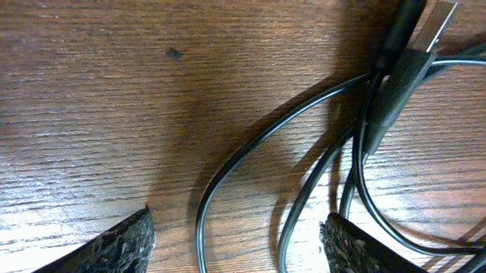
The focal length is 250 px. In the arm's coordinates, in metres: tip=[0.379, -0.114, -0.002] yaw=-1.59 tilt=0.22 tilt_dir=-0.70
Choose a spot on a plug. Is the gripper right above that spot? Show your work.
Plug: at (431, 21)
Going straight down, the gripper lands at: (238, 213)
Error right in the image ≈ 0.054 m
Error up in the image ≈ 0.072 m
Image right, in the arm's axes = (cos(yaw), sin(yaw)) = (cos(-1.59), sin(-1.59)) = (-0.019, -1.000)
Image up, in the arm's axes = (-sin(yaw), cos(yaw)) = (1.000, -0.019)
Move = error right · image right + error up · image up = 0.054 · (-0.019, -1.000) + 0.072 · (1.000, -0.019) = (0.071, -0.055) m
New position = tip + move = (0.379, -0.114) + (0.071, -0.055) = (0.450, -0.169) m
Length of the move = √(0.071² + (-0.055)²) = 0.090 m
Lined up (within 0.02 m)? 0.090 ≥ 0.02, so no
